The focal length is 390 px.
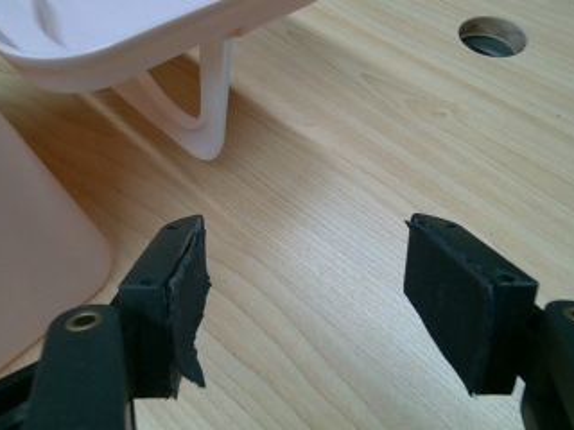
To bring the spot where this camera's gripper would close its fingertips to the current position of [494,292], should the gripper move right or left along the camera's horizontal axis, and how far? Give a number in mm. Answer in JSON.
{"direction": "right", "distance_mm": 33}

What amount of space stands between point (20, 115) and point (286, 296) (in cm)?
23.3

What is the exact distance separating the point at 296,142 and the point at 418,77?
0.346 ft

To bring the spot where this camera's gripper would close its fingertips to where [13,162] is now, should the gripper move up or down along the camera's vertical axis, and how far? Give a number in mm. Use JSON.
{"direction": "up", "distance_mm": 24}

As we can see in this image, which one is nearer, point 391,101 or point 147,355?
point 147,355

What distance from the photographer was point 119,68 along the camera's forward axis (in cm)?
13.2

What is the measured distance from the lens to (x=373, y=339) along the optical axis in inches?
7.48

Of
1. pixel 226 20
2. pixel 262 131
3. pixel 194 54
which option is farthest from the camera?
pixel 194 54

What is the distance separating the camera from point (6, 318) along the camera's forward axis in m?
0.163

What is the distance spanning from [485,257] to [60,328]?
8.1cm

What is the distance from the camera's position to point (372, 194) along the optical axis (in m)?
0.232

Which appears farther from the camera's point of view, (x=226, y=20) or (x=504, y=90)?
(x=504, y=90)

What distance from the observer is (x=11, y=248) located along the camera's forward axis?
14.3 centimetres

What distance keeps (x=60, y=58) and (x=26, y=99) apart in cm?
20.3

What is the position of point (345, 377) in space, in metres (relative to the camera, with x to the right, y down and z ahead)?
(0.027, 0.075, 0.181)

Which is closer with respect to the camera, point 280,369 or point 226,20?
point 226,20

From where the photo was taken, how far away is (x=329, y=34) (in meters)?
0.309

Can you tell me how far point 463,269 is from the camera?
0.081 m

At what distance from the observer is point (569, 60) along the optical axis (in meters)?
0.288

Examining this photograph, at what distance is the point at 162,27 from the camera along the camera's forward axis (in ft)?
0.436

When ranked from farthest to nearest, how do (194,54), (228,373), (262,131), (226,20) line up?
(194,54), (262,131), (228,373), (226,20)

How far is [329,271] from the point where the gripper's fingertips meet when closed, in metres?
0.100

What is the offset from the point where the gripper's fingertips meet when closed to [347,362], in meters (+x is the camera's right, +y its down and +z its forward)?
(0.023, 0.063, 0.072)

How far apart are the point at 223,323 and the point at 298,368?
0.043 metres

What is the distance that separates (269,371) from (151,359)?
0.404ft

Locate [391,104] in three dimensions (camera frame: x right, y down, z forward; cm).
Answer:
(7.1, -7.5, 26.8)

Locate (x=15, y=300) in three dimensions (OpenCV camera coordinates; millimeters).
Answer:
(-116, 36, 161)
